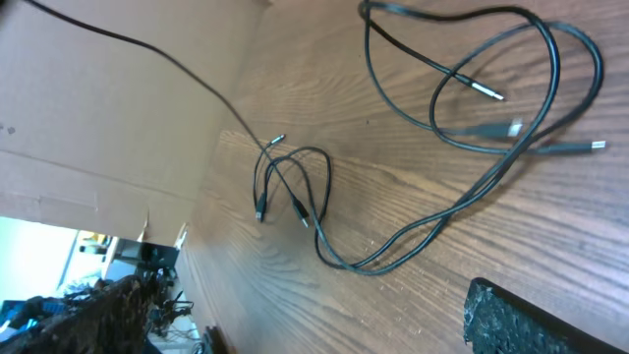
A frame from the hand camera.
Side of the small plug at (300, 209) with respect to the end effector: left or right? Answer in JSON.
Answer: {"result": "left"}
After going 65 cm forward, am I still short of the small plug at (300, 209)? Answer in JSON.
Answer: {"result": false}
